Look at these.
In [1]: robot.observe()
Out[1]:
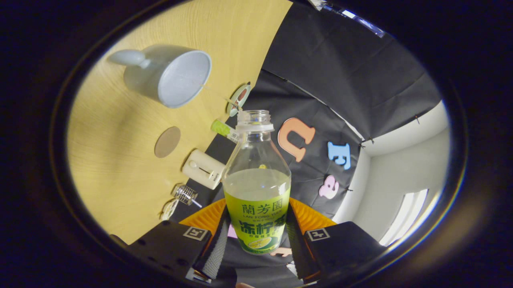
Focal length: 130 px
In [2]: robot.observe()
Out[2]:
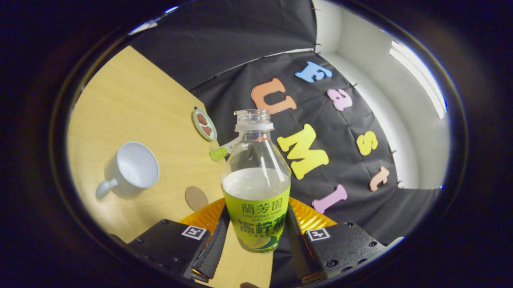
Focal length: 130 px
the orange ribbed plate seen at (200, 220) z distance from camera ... 8.4 centimetres
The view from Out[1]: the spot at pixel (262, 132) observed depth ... 10.5 centimetres
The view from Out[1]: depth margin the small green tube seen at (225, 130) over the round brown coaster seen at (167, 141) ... 29.3 centimetres
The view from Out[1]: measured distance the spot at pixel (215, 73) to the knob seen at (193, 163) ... 35.8 centimetres
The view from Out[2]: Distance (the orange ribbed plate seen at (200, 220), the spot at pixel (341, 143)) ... 97.6 centimetres
